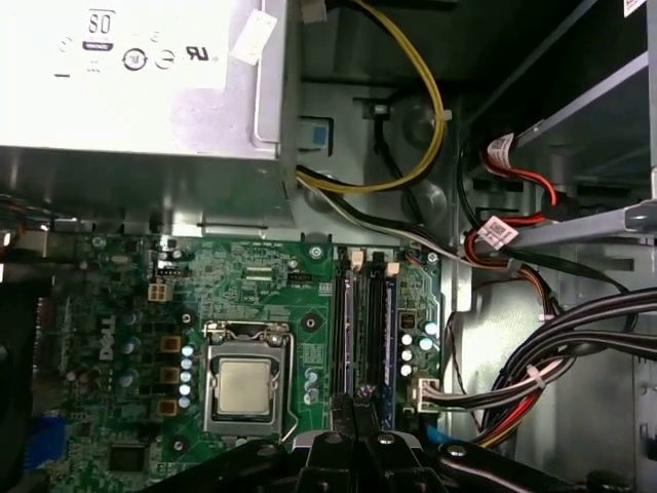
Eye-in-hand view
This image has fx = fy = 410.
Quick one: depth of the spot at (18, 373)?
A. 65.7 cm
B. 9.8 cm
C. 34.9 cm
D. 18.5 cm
D
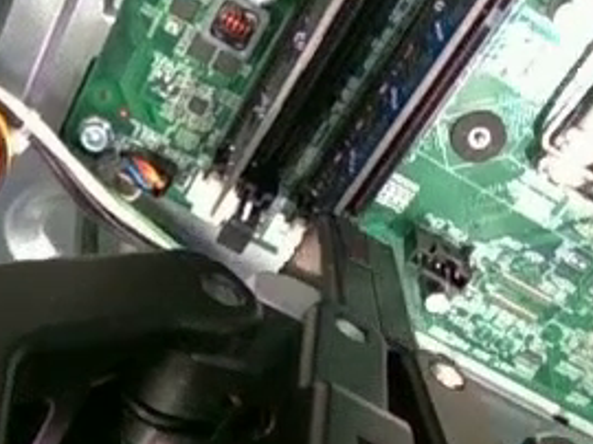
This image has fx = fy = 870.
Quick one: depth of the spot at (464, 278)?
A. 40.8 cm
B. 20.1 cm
B
